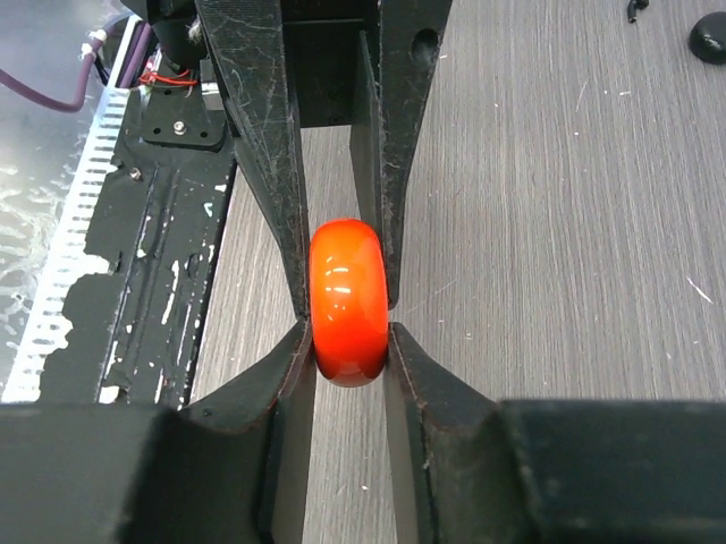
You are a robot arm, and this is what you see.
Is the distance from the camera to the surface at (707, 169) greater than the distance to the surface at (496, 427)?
Yep.

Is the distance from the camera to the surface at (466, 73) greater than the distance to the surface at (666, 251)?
Yep.

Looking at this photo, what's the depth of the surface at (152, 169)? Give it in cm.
36.5

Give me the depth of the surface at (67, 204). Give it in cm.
35.5

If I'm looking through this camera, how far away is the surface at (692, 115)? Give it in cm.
38.8

